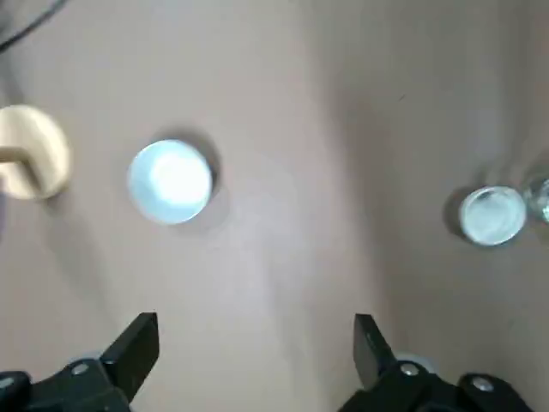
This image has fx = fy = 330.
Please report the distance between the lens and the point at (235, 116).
The camera is 50 centimeters from the point at (235, 116).
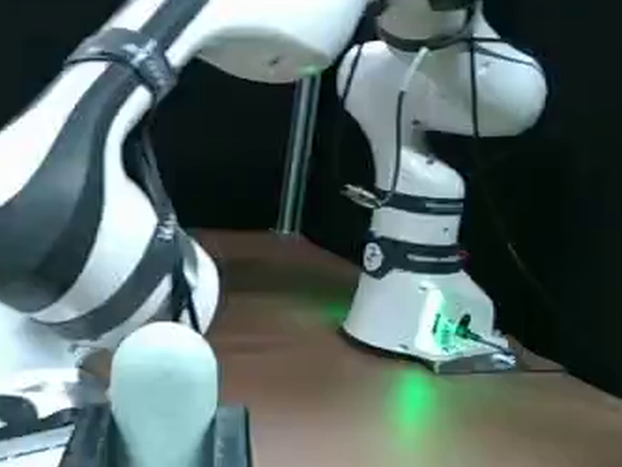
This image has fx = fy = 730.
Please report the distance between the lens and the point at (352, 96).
The camera is 91 centimeters from the point at (352, 96).
